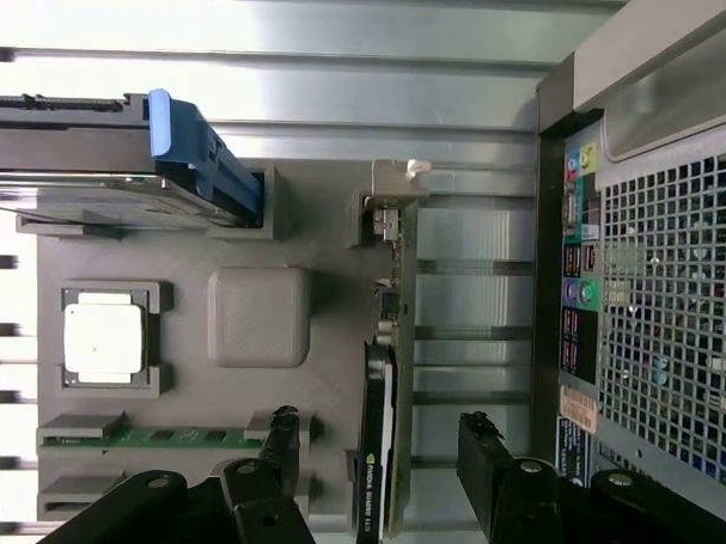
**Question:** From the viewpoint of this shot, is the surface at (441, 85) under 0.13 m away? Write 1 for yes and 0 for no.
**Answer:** 0

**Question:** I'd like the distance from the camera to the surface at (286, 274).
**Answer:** 0.136 m

